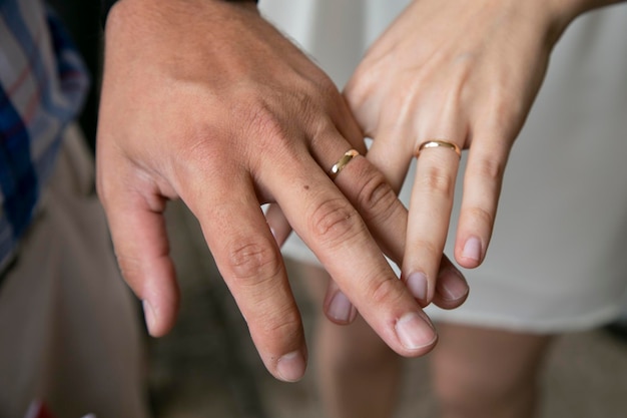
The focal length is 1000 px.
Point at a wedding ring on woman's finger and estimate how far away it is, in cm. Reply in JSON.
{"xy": [438, 144], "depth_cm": 43.6}
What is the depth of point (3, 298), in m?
0.497
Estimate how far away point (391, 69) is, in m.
0.460
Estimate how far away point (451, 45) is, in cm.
45.1
